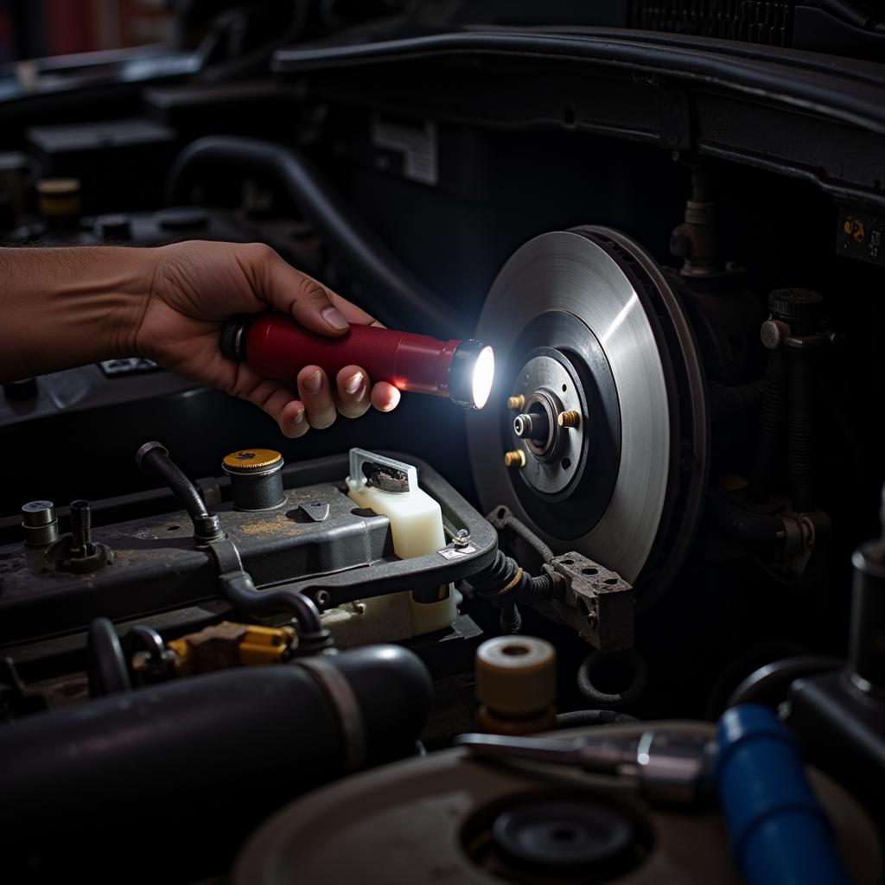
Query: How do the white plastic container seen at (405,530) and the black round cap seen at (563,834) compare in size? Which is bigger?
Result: white plastic container
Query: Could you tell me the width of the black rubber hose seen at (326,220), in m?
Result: 0.04
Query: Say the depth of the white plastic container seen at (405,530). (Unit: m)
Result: 1.20
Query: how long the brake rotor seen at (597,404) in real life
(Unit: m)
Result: 0.26
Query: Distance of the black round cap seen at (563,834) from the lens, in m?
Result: 0.89
